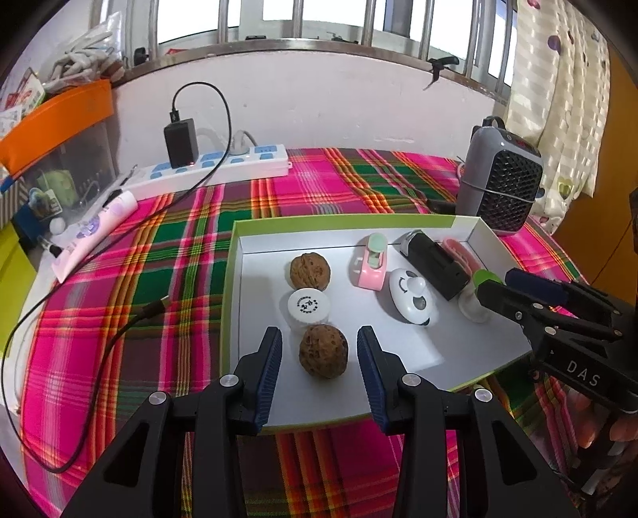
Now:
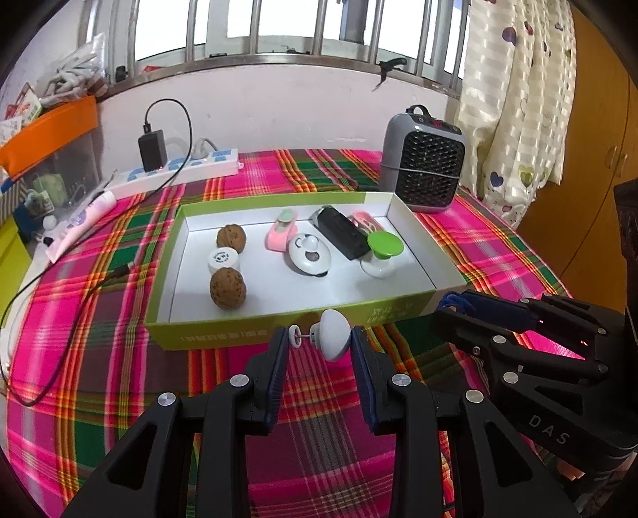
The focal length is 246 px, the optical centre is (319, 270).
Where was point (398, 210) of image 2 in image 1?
[484, 238]
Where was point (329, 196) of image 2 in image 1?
[418, 219]
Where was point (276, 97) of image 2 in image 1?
[323, 88]
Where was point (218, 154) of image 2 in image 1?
[262, 150]
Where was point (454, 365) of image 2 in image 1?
[539, 412]
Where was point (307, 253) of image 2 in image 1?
[415, 299]
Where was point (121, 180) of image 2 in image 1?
[142, 177]
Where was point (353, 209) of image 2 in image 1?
[441, 234]
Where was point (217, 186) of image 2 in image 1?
[266, 190]
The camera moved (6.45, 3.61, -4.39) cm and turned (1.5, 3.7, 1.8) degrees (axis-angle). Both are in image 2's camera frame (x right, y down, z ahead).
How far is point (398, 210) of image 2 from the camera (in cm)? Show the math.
In image 1: (484, 238)
Lens distortion: too large to triangulate
Depth by eye: about 26.5 cm
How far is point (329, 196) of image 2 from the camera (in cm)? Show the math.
In image 1: (418, 219)
Lens distortion: too large to triangulate
Depth by eye: about 25.6 cm
